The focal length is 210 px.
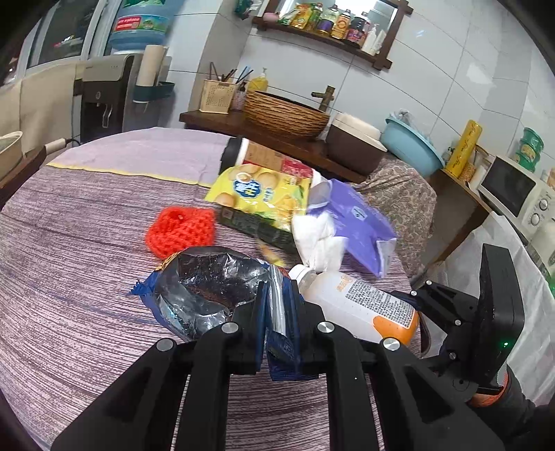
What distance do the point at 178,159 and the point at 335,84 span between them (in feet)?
3.233

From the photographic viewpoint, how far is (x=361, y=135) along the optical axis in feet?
2.082

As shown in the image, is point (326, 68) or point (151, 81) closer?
point (151, 81)

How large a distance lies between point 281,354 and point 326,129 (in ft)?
3.345

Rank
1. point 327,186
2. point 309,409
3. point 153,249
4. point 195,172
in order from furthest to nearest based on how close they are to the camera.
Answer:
1. point 195,172
2. point 327,186
3. point 153,249
4. point 309,409

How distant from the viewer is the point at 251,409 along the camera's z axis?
13.0cm

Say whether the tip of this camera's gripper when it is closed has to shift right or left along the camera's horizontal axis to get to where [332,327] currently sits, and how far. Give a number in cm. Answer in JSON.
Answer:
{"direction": "right", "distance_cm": 2.1}

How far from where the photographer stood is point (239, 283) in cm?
11.6

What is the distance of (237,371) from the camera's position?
0.063m

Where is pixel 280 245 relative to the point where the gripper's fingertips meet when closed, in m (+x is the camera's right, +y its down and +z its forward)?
(0.003, -0.017, 0.155)

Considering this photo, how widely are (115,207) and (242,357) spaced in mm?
289

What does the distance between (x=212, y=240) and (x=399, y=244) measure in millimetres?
887

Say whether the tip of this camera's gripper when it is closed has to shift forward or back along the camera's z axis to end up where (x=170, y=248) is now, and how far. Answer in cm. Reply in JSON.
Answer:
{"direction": "forward", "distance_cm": 5.9}

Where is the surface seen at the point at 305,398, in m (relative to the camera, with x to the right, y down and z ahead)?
(0.024, 0.150, 0.149)

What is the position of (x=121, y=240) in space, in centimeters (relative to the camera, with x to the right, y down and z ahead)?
(-18.7, 1.0, 20.3)

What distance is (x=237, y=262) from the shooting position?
12.2 cm

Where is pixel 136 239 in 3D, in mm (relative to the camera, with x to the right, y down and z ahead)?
(-170, 8, 215)

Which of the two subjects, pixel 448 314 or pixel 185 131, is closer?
pixel 448 314

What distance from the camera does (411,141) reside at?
691 mm

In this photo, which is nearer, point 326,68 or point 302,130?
point 302,130

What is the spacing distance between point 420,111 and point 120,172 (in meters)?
1.374

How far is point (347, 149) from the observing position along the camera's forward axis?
68.6 cm

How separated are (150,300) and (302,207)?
0.214m

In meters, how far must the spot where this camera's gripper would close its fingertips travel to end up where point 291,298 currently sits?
0.032

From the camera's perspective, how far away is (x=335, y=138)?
2.268ft

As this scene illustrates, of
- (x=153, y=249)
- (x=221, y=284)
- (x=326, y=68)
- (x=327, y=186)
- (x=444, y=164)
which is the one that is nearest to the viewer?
(x=221, y=284)

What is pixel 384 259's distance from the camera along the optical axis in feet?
0.959
